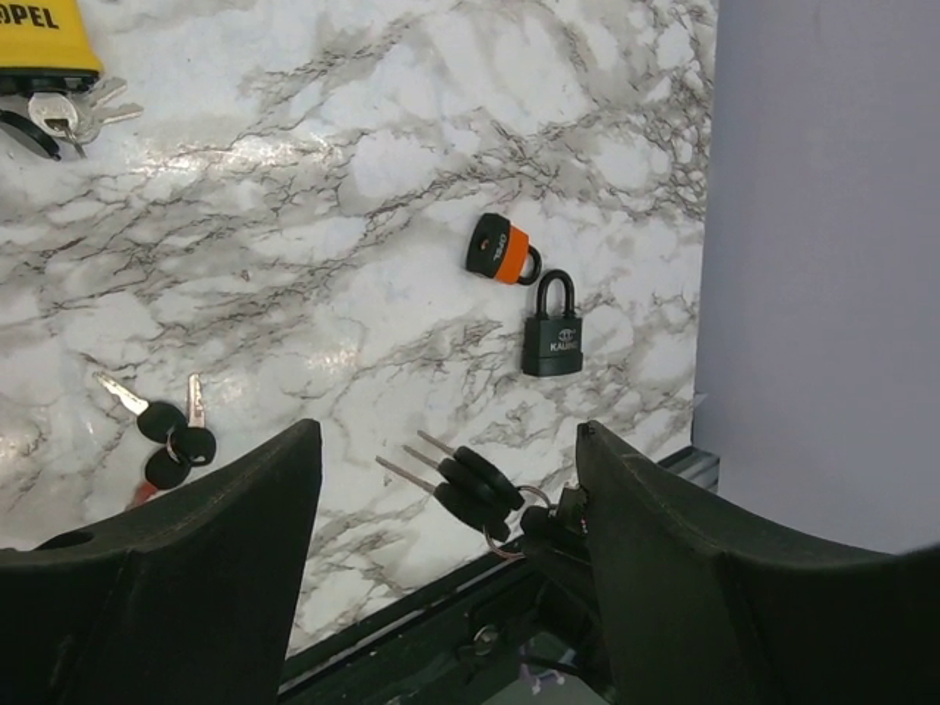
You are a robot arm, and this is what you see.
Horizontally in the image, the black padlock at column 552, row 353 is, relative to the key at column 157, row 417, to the right.
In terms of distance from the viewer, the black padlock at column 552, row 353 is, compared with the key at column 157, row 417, farther.
